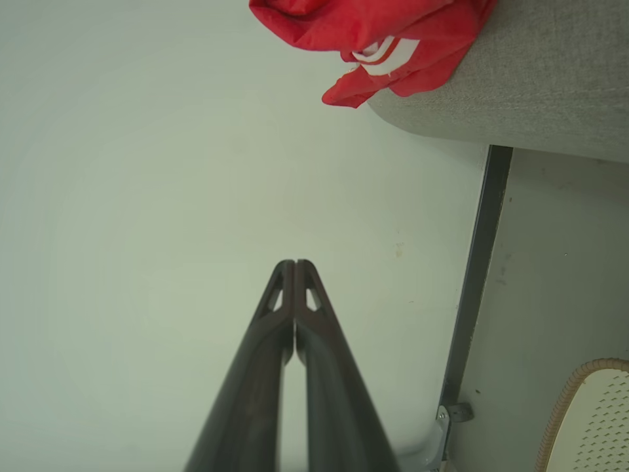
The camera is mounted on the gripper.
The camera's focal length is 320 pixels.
From this vantage point, how far off is the seat at (577, 86)? I need it in centimeters.
Answer: roughly 15.6 cm
From this vantage point, how far off is point (223, 141)? I need it in centimeters.
Answer: roughly 53.3 cm
From this vantage point, how far off is point (90, 351)? I need it in centimeters.
Answer: roughly 62.4 cm
From this vantage point, how far off is point (82, 342)? I need it in centimeters.
Answer: roughly 61.7 cm
From this vantage point, how far off is point (486, 159)? I need it in centimeters.
Answer: roughly 60.8 cm
From this vantage point, how far off is point (494, 271)? I need it in centimeters.
Answer: roughly 68.2 cm
Report the depth value at point (607, 210). I need it in centimeters.
Answer: roughly 45.1 cm
27 cm: is point (35, 157) farther than that from the camera? Yes or no?
Answer: yes
